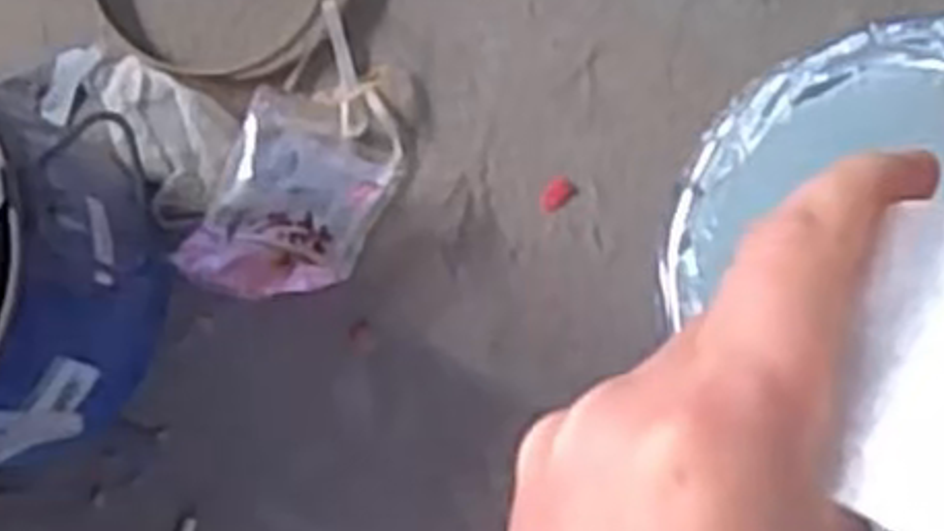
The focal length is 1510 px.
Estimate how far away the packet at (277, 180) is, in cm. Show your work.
Endpoints: (363, 88), (256, 301)
Actual size ≈ 19.1 cm
Size in pixels = √((363 − 256)² + (301 − 88)²) = 238 px
Distance from the camera = focal length × actual size ÷ size in pixels = 1510 × 19.1 ÷ 238 = 121.2 cm
